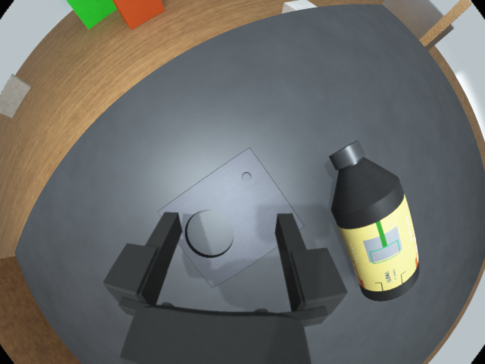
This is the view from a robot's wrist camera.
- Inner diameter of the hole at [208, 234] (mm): 43
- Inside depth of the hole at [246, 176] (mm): 5
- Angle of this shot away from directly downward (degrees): 6
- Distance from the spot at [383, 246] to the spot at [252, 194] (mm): 116
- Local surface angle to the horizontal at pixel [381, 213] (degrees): 26
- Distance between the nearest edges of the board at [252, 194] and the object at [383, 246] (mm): 27
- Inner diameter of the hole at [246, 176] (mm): 8
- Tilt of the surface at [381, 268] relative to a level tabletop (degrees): 46
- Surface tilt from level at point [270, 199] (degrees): 0
